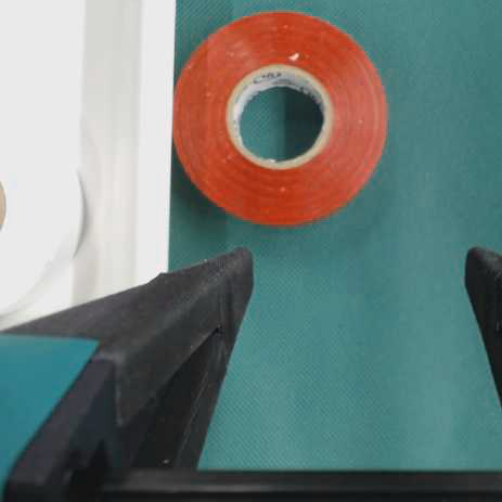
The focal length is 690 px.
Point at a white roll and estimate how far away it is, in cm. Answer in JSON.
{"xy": [41, 197], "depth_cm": 23.0}
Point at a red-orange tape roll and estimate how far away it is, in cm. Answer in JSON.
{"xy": [266, 51], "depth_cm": 23.9}
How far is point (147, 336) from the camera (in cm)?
10.6
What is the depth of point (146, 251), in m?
0.209
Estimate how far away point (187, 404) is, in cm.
13.2
